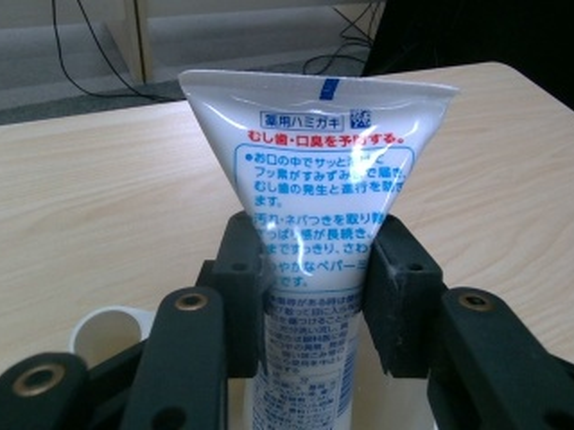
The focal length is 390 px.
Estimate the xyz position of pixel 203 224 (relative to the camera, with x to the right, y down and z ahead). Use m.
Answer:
(-0.059, 0.007, 0.271)

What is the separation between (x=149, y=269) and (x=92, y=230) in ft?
0.164

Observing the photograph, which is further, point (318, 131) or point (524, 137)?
point (524, 137)

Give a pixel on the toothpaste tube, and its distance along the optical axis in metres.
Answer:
(316, 223), 0.090 metres

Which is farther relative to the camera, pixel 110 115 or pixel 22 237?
pixel 110 115

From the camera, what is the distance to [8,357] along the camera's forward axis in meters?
0.197

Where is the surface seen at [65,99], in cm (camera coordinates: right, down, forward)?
(-74.6, -38.9, 127.9)

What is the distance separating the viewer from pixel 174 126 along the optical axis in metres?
0.330

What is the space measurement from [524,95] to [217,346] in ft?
1.725

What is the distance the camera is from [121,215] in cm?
26.4

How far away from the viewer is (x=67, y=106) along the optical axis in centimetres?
126.0

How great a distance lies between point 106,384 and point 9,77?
1.622m

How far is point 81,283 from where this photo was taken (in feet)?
0.751

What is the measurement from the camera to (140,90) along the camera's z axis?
136.9 cm

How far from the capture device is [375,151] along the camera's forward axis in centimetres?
9.1

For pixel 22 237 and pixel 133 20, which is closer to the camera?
pixel 22 237

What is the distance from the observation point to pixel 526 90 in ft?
1.562

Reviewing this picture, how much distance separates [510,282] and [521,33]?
3.226 feet
